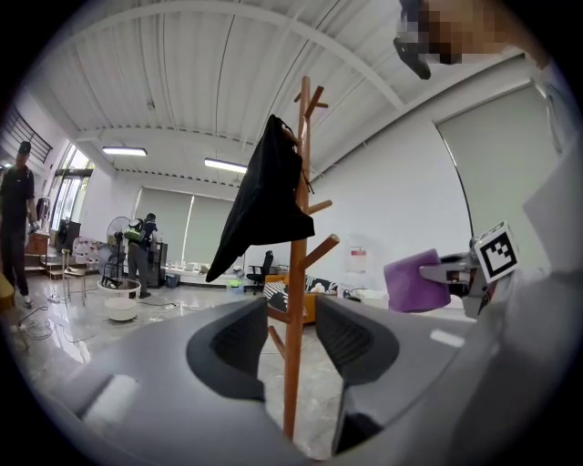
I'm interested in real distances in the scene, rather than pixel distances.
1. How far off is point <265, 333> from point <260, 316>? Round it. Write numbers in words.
two centimetres
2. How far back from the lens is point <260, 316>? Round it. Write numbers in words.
eight centimetres
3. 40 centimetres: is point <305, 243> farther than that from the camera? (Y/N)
N
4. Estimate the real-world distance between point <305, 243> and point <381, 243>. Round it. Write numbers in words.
one hundred fifty-seven centimetres
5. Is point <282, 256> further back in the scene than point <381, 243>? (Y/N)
Y
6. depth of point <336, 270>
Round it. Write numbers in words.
two hundred five centimetres
